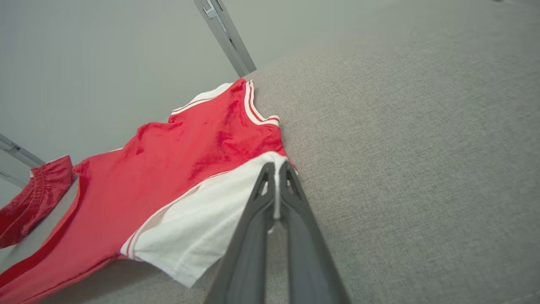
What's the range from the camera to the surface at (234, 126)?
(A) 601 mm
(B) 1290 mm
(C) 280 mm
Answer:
(C)
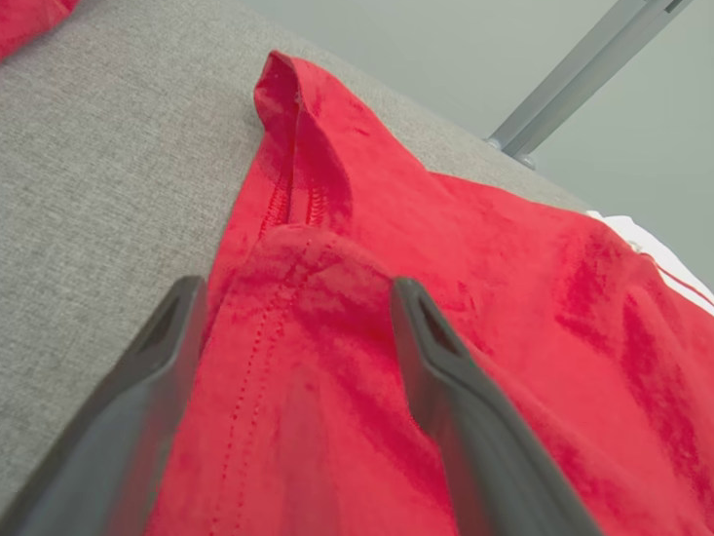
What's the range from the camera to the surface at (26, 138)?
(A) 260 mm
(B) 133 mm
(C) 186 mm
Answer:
(B)
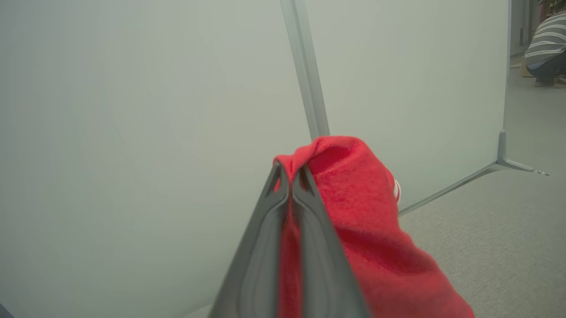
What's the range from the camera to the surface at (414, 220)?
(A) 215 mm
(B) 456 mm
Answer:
(B)
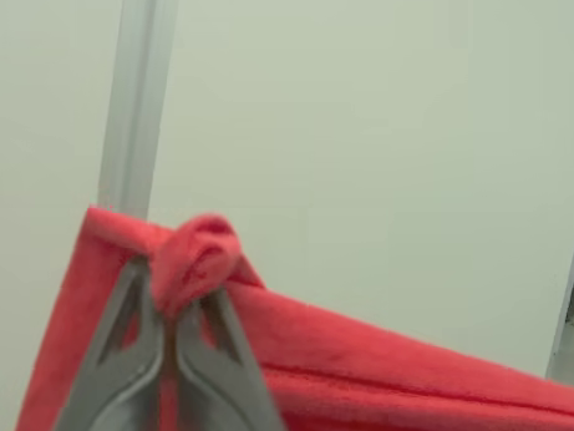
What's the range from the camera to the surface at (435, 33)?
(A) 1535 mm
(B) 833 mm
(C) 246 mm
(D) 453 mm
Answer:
(B)
